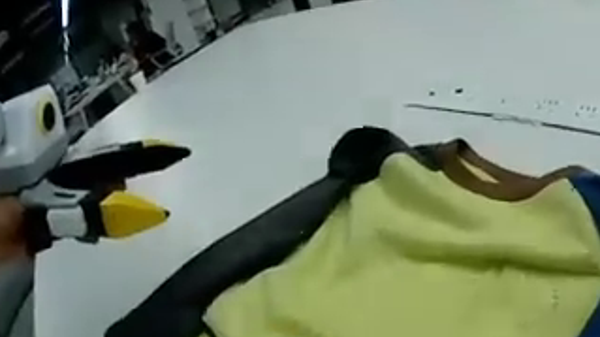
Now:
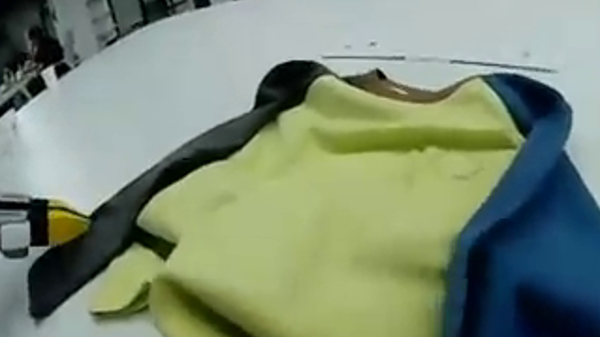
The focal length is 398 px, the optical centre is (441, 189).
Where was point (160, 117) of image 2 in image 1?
[237, 167]
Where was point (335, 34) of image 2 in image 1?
[421, 72]
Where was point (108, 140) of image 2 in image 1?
[185, 185]
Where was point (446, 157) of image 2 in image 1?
[525, 282]
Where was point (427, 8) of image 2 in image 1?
[523, 33]
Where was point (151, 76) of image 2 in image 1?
[234, 103]
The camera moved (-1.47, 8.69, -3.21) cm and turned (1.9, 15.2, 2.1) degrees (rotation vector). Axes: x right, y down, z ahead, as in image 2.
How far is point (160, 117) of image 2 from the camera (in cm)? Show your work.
Match in image 1: (237, 167)
Lens distortion: too large to triangulate
Depth by eye ~ 40.0 cm
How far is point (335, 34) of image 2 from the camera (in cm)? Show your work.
Match in image 1: (421, 72)
Lens distortion: too large to triangulate
Depth by eye ~ 55.5 cm
